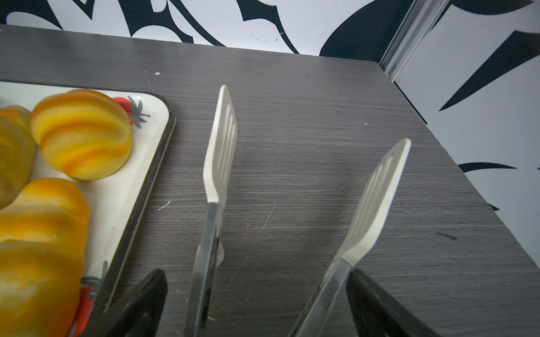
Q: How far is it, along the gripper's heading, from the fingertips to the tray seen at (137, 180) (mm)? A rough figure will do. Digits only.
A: 88
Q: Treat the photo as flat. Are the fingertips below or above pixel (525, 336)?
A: above
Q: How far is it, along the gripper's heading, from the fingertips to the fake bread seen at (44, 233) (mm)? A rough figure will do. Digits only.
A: 25
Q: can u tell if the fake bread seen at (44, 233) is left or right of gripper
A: left
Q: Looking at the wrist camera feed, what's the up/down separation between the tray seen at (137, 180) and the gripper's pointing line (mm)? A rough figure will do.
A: 3 up
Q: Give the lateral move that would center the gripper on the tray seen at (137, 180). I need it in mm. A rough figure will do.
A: 107 to the left
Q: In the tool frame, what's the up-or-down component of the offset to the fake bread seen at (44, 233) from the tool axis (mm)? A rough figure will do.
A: 5 up
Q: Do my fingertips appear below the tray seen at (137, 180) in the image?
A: yes
